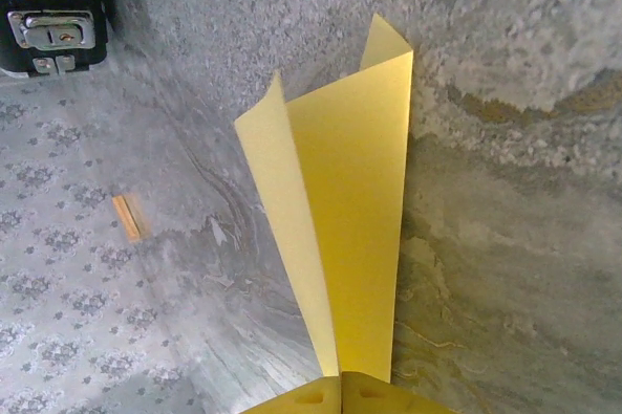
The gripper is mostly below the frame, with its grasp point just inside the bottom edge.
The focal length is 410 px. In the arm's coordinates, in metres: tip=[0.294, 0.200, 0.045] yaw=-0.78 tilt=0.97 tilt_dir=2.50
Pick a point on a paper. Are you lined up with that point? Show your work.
Paper: pixel (351, 198)
Going straight down, the gripper lands at: (437, 337)
Error right in the image ≈ -0.029 m
Error up in the image ≈ 0.031 m
Image right, in the arm's axes = (cos(yaw), sin(yaw)) = (cos(-0.78), sin(-0.78)) = (0.711, -0.703)
Image up, in the arm's axes = (-sin(yaw), cos(yaw)) = (0.703, 0.711)
Move = error right × image right + error up × image up = -0.029 × (0.711, -0.703) + 0.031 × (0.703, 0.711) = (0.001, 0.042) m
Goal = tip + move = (0.294, 0.200) + (0.001, 0.042) = (0.295, 0.242) m
Distance to move = √(0.001² + 0.042²) = 0.042 m
Lined up (within 0.02 m)? 0.042 ≥ 0.02, so no
